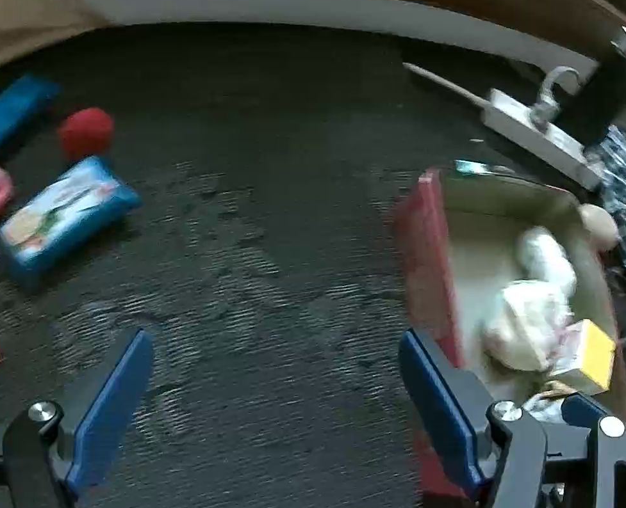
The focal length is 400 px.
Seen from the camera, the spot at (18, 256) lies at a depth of 7.9 inches.
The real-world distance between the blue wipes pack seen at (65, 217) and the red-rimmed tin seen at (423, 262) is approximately 9.5 inches.
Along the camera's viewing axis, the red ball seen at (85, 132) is 9.3 inches out.
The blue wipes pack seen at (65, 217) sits 8.6 inches from the camera.
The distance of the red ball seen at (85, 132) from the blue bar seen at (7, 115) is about 3.4 inches.
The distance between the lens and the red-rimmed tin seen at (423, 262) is 10.3 inches.
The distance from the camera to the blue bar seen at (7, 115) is 9.1 inches.
